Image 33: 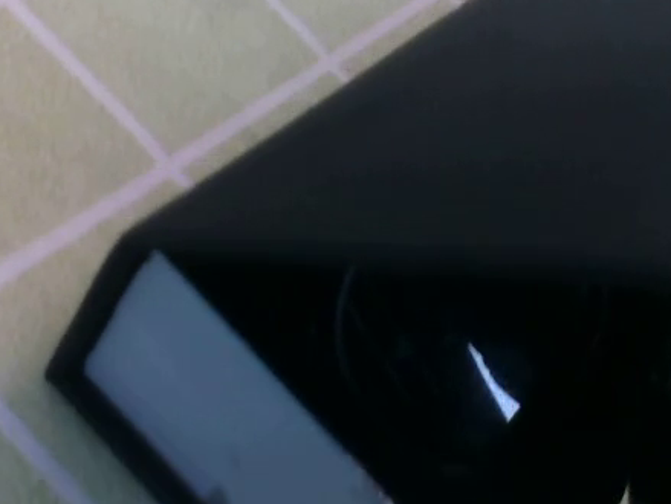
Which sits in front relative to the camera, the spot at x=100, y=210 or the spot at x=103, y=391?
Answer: The spot at x=103, y=391, by the look of it.
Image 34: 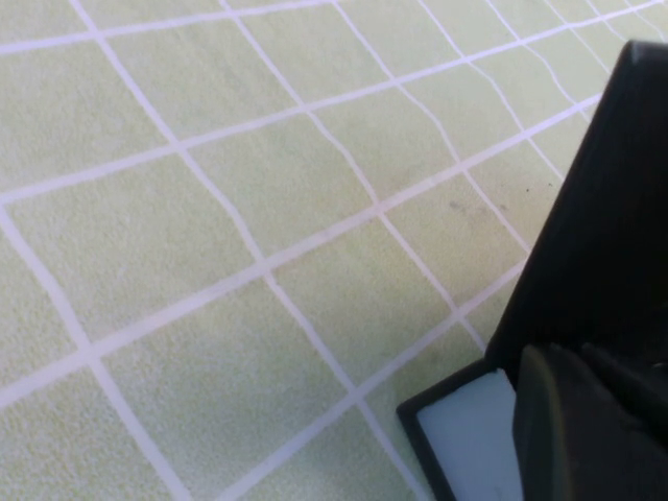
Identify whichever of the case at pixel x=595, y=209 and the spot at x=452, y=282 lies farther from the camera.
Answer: The spot at x=452, y=282, by depth.
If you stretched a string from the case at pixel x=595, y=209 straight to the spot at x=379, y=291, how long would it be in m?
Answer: 0.074 metres
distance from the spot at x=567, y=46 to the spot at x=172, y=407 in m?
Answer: Around 0.265 metres, point to point.
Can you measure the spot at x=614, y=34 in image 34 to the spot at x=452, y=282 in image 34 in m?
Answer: That's roughly 0.230 metres.
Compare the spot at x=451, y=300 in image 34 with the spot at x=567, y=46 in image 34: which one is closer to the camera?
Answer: The spot at x=451, y=300 in image 34, I think.
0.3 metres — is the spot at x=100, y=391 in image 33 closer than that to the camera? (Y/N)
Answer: Y
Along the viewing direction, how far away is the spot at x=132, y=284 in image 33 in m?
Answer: Close to 0.109 metres.
